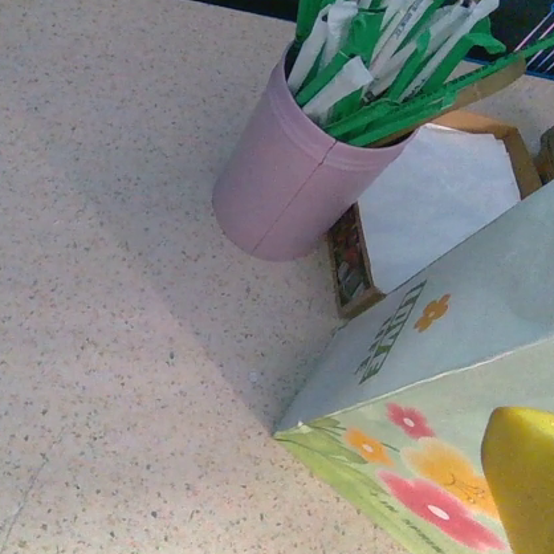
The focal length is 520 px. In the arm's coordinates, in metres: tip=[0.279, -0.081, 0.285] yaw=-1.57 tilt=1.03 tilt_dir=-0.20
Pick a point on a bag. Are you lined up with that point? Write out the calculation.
Bag: at (484, 312)
Going straight down, the gripper lands at: (92, 510)
Error right in the image ≈ 0.132 m
Error up in the image ≈ 0.066 m
Image right, in the arm's axes = (cos(yaw), sin(yaw)) = (cos(-1.57), sin(-1.57)) = (0.001, -1.000)
Image up, in the arm's axes = (-sin(yaw), cos(yaw)) = (1.000, 0.001)
Move = error right × image right + error up × image up = 0.132 × (0.001, -1.000) + 0.066 × (1.000, 0.001) = (0.066, -0.132) m
Goal = tip + move = (0.279, -0.081) + (0.066, -0.132) = (0.345, -0.213) m
Length of the move = √(0.066² + (-0.132)²) = 0.148 m
Lined up (within 0.02 m)? 0.148 ≥ 0.02, so no
